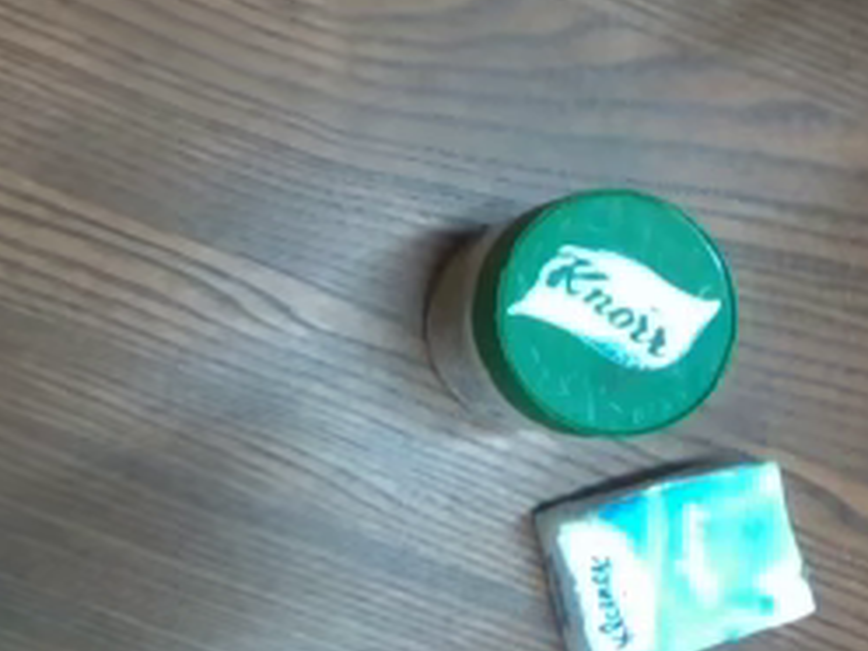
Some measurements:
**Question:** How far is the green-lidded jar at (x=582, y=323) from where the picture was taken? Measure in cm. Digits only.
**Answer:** 29.4

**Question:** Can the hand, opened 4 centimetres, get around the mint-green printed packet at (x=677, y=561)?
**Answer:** No.

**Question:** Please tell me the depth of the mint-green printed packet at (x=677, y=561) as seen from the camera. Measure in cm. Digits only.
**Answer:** 35.0

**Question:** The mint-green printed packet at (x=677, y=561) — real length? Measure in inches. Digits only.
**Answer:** 3.0

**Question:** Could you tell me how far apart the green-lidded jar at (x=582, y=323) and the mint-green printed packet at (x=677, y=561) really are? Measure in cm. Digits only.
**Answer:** 10.3

